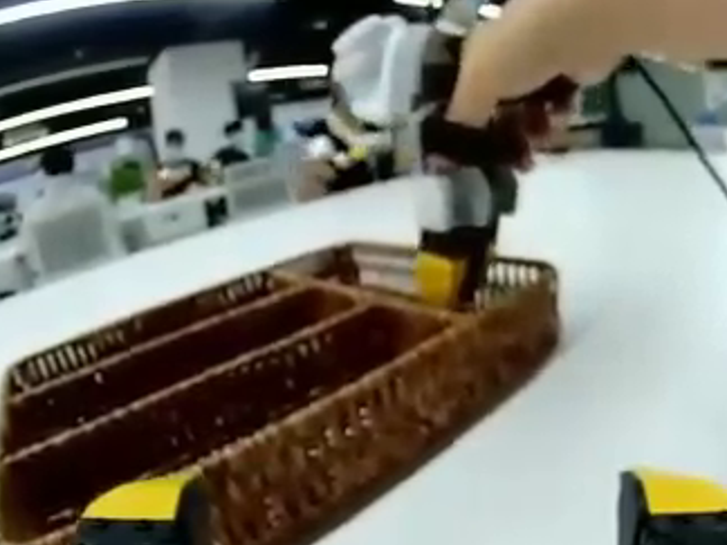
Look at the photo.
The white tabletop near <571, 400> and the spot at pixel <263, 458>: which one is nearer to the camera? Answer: The spot at pixel <263, 458>
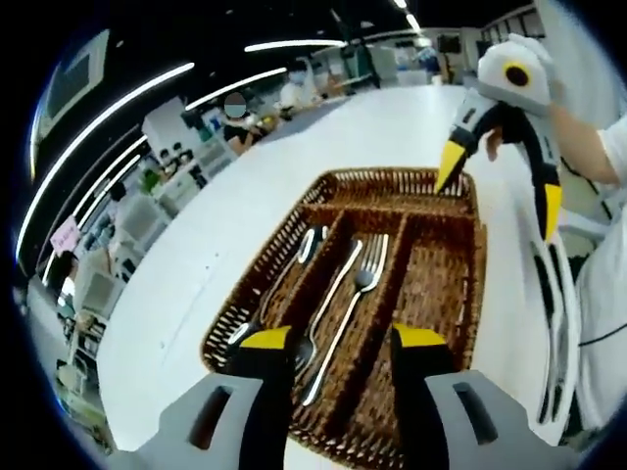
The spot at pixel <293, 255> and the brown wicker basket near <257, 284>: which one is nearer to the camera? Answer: The brown wicker basket near <257, 284>
